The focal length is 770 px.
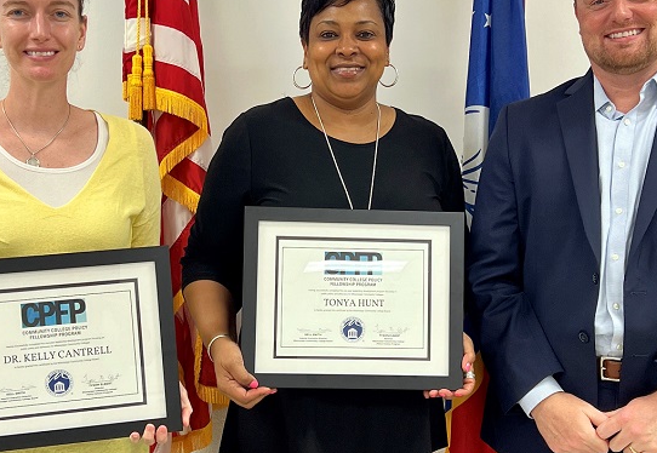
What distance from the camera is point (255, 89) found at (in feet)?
8.27

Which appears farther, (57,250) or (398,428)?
(398,428)

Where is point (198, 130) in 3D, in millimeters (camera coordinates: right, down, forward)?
(-380, -282, 2251)

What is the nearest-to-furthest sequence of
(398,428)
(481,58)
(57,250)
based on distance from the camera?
1. (57,250)
2. (398,428)
3. (481,58)

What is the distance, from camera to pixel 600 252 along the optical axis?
1.57 m

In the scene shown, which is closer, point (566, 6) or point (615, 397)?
point (615, 397)

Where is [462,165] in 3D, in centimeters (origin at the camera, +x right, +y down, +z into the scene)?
(41, -19, 236)

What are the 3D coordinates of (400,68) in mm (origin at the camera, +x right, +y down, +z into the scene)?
(239, -524, 2528)

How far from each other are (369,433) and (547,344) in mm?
447

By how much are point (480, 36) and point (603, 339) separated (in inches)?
40.7

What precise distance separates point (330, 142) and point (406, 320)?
0.47 meters

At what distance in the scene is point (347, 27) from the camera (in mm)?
1783

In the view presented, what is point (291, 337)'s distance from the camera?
161 centimetres

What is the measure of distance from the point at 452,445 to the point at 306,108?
1066 mm

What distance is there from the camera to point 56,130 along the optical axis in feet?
5.15

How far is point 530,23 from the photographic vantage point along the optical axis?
2.54m

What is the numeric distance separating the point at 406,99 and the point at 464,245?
921 millimetres

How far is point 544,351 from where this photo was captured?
1.61 metres

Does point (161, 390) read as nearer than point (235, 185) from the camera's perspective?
Yes

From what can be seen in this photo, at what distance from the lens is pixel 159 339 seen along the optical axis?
150cm

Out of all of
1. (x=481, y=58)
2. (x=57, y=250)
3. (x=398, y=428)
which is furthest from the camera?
(x=481, y=58)

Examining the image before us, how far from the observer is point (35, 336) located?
1.43 metres

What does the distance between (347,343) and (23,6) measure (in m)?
0.93
